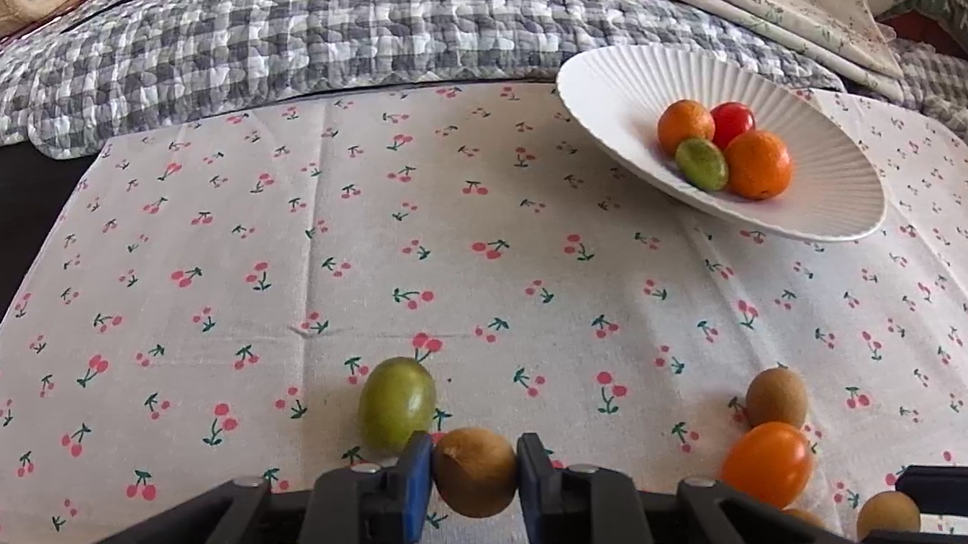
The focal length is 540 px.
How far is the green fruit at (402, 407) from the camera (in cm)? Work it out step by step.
Actual span ≈ 2.6 cm
Edges: (359, 402), (435, 412)
Apparent span = √((435 − 359)² + (412 − 402)²) = 77 px
Depth = focal length × actual span ÷ apparent span = 540 × 2.6 ÷ 77 = 18.2 cm
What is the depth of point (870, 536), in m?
0.125
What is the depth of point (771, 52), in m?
0.395
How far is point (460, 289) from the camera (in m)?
0.242
